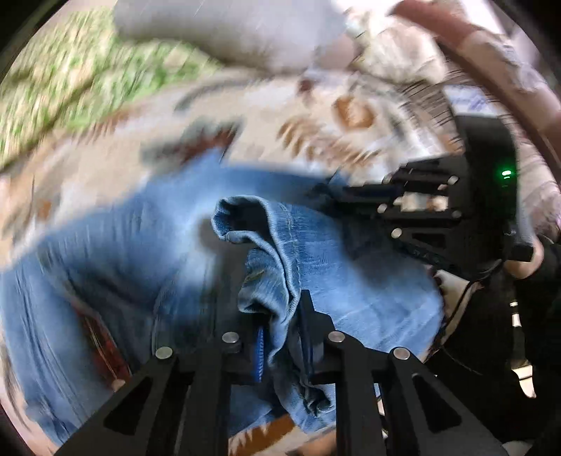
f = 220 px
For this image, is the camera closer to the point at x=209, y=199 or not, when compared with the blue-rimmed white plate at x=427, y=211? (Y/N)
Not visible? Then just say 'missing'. missing
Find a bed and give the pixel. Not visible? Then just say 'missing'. x=286, y=116
